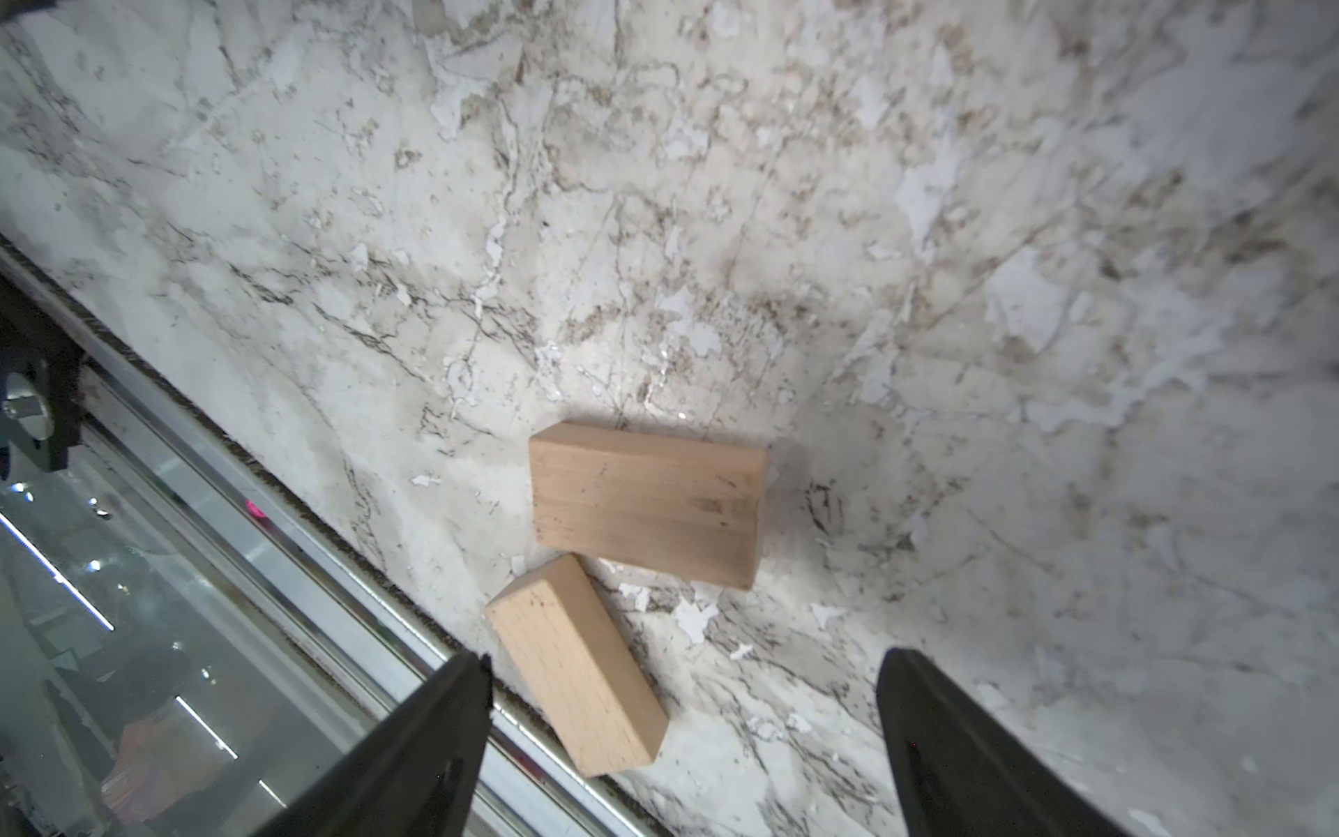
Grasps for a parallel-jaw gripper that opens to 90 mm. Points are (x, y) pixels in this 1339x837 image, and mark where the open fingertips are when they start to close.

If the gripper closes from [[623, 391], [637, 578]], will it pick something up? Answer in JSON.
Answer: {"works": true}

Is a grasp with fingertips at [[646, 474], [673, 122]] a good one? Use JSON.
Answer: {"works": false, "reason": "finger_hits_object"}

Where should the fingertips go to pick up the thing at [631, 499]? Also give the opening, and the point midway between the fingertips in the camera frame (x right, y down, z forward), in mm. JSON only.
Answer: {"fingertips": [[652, 391], [653, 585]], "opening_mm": 51, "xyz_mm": [-5, 19, 122]}

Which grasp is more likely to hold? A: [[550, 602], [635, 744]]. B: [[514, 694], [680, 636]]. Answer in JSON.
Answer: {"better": "B", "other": "finger_hits_object"}

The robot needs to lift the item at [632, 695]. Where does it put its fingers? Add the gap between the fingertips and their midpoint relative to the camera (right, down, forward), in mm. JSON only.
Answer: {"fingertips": [[534, 706], [643, 599]], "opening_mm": 63, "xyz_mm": [-28, 69, 144]}

